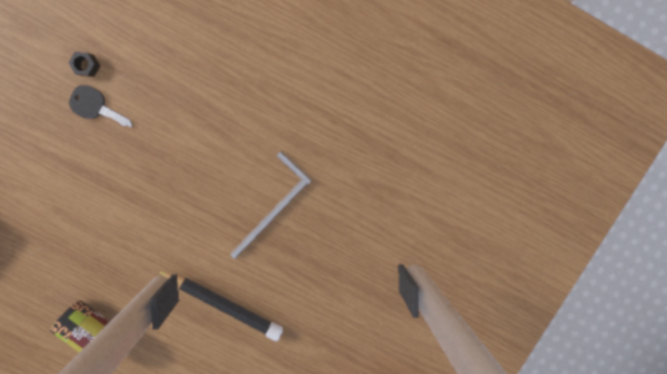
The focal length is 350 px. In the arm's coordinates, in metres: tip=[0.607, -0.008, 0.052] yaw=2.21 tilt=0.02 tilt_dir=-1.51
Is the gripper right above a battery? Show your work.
Battery: pixel (79, 325)
Spot straight below the gripper: (301, 208)
Gap right in the picture ≈ -0.165 m
Gap up in the picture ≈ -0.076 m
Picture right, in the arm's axes = (cos(yaw), sin(yaw)) = (cos(2.21), sin(2.21)) = (-0.597, 0.803)
Picture up, in the arm's axes = (-sin(yaw), cos(yaw)) = (-0.803, -0.597)
Move = gap right × picture right + gap up × picture up = -0.165 × (-0.597, 0.803) + (-0.076) × (-0.803, -0.597) = (0.160, -0.087) m
New position = tip + move = (0.607, -0.008) + (0.160, -0.087) = (0.767, -0.095) m
Length of the move = √(0.160² + (-0.087)²) = 0.182 m
Lined up (within 0.02 m)? 0.182 ≥ 0.02, so no
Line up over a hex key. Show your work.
Hex key: pixel (278, 206)
Spot straight below the gripper: (301, 208)
Gap right in the picture ≈ -0.017 m
Gap up in the picture ≈ 0.004 m
Picture right, in the arm's axes = (cos(yaw), sin(yaw)) = (cos(2.21), sin(2.21)) = (-0.597, 0.803)
Picture up, in the arm's axes = (-sin(yaw), cos(yaw)) = (-0.803, -0.597)
Move = gap right × picture right + gap up × picture up = -0.017 × (-0.597, 0.803) + 0.004 × (-0.803, -0.597) = (0.007, -0.016) m
New position = tip + move = (0.607, -0.008) + (0.007, -0.016) = (0.614, -0.024) m
Length of the move = √(0.007² + (-0.016)²) = 0.017 m
Lined up already (within 0.02 m)? 0.017 < 0.02, so yes
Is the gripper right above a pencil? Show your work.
Pencil: pixel (228, 308)
Spot straight below the gripper: (301, 208)
Gap right in the picture ≈ -0.059 m
Gap up in the picture ≈ -0.072 m
Picture right, in the arm's axes = (cos(yaw), sin(yaw)) = (cos(2.21), sin(2.21)) = (-0.597, 0.803)
Picture up, in the arm's axes = (-sin(yaw), cos(yaw)) = (-0.803, -0.597)
Move = gap right × picture right + gap up × picture up = -0.059 × (-0.597, 0.803) + (-0.072) × (-0.803, -0.597) = (0.093, -0.004) m
New position = tip + move = (0.607, -0.008) + (0.093, -0.004) = (0.700, -0.012) m
Length of the move = √(0.093² + (-0.004)²) = 0.093 m
Lined up (within 0.02 m)? 0.093 ≥ 0.02, so no
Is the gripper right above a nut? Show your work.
Nut: pixel (77, 64)
Spot straight below the gripper: (301, 208)
Gap right in the picture ≈ -0.159 m
Gap up in the picture ≈ 0.115 m
Picture right, in the arm's axes = (cos(yaw), sin(yaw)) = (cos(2.21), sin(2.21)) = (-0.597, 0.803)
Picture up, in the arm's axes = (-sin(yaw), cos(yaw)) = (-0.803, -0.597)
Move = gap right × picture right + gap up × picture up = -0.159 × (-0.597, 0.803) + 0.115 × (-0.803, -0.597) = (0.003, -0.196) m
New position = tip + move = (0.607, -0.008) + (0.003, -0.196) = (0.610, -0.204) m
Length of the move = √(0.003² + (-0.196)²) = 0.196 m
Lined up (within 0.02 m)? 0.196 ≥ 0.02, so no
